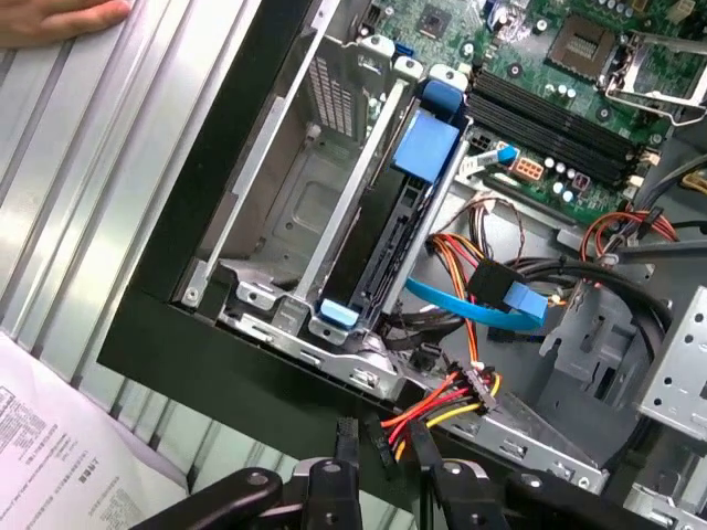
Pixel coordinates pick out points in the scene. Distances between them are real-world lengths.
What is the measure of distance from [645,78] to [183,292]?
1.200 ft

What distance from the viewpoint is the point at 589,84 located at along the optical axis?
1.090ft

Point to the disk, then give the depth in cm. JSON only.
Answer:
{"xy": [387, 237], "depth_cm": 19.8}

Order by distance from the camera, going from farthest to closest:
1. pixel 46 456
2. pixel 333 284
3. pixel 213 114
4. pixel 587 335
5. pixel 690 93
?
pixel 46 456 > pixel 690 93 > pixel 587 335 > pixel 333 284 > pixel 213 114

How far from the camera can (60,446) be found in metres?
0.355

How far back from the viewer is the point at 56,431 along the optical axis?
1.167 ft

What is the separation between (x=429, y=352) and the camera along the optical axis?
0.905 feet

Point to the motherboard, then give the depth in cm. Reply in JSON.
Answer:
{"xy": [552, 77], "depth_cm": 33.3}

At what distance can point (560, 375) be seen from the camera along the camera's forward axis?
1.051 feet

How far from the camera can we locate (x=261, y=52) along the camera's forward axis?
177 millimetres

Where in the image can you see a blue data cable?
(475, 309)

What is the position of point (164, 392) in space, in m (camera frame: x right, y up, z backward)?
(-0.078, -0.050, -0.180)

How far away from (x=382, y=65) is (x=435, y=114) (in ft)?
0.112

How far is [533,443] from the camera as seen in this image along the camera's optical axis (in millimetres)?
182

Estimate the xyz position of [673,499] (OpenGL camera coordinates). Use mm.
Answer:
(143, -102, -193)

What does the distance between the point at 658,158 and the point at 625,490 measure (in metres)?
0.244

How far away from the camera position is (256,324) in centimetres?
18.3

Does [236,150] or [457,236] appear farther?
[457,236]

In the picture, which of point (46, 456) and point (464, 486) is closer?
point (464, 486)

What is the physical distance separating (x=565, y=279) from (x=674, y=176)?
11.0 centimetres
